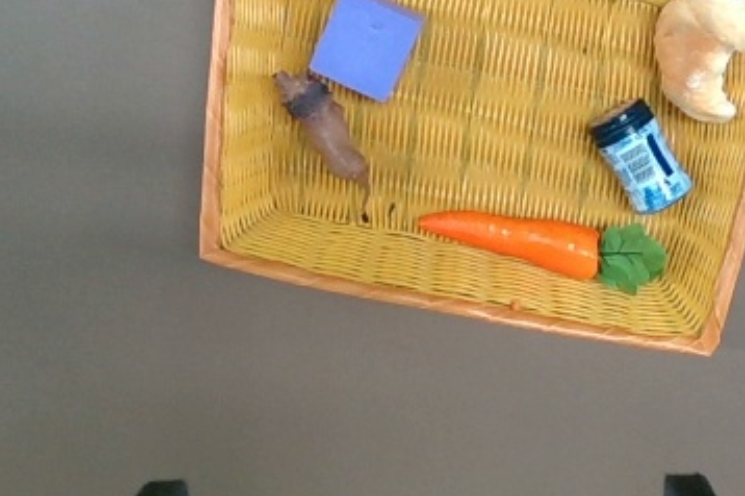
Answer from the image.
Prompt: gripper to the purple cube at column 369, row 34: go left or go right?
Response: left

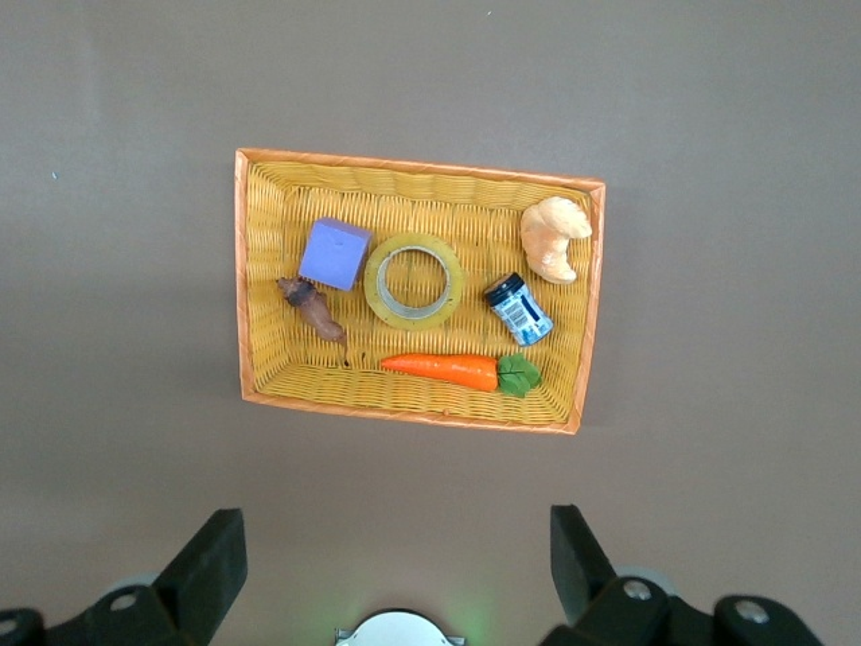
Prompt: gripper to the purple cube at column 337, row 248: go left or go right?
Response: left

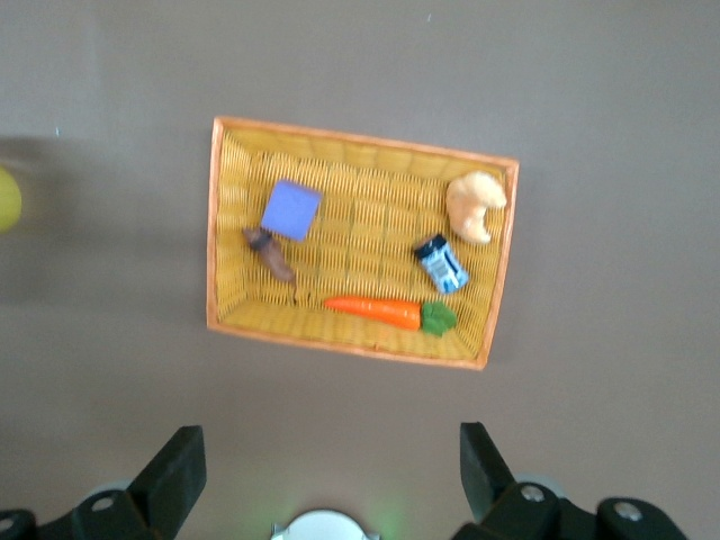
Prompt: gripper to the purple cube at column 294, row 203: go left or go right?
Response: left

